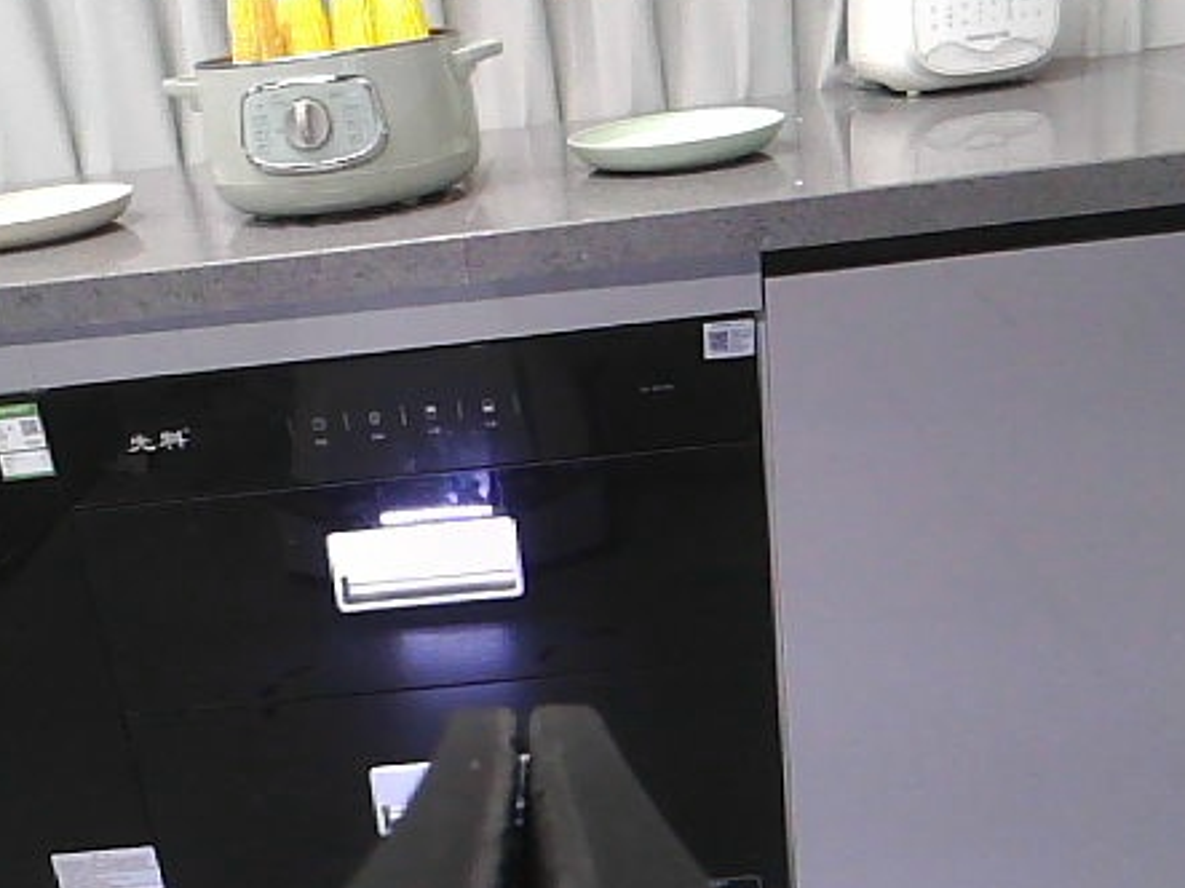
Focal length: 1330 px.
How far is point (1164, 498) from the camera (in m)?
1.09
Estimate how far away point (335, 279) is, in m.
1.03
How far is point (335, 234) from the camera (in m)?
1.09
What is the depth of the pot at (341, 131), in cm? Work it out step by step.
True size ≈ 12.3 cm
Edge pixels: (331, 52), (351, 206)
Size in pixels = sqrt((351 - 331)^2 + (206 - 52)^2) = 155 px
Depth = focal length * true size / size in pixels = 1330 * 12.3 / 155 = 105.5 cm
